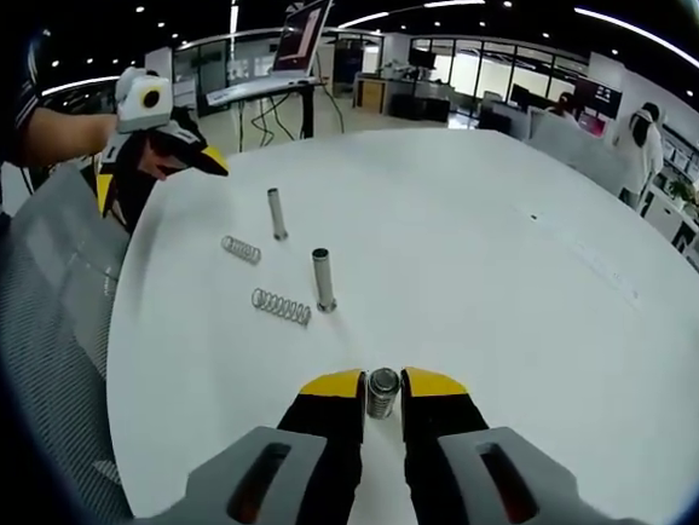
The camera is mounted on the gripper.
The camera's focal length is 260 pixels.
<question>What's the straight distance from point (339,232) over to the spring at (383,391)? Tell me briefly.</question>
<answer>approx 20.5 cm</answer>
<question>Need depth of point (186,387) from the camera. Answer in a sentence.</question>
<answer>It's about 14.9 cm away.</answer>
<question>Tell me which of the spring at (383,391) and point (254,287) sits nearer to the lens. Tell me briefly.</question>
<answer>Going with the spring at (383,391).</answer>
<question>Would point (339,232) be more than 50 cm from the camera in this shot? (Y/N)</question>
<answer>N</answer>
<question>What's the 3D distance point (462,298) to point (458,393)? Answer in a sentence.</question>
<answer>My estimate is 15.5 cm.</answer>
<question>Depth estimate for point (224,288), please. Tell me briefly.</question>
<answer>Estimated at 22.6 cm.</answer>
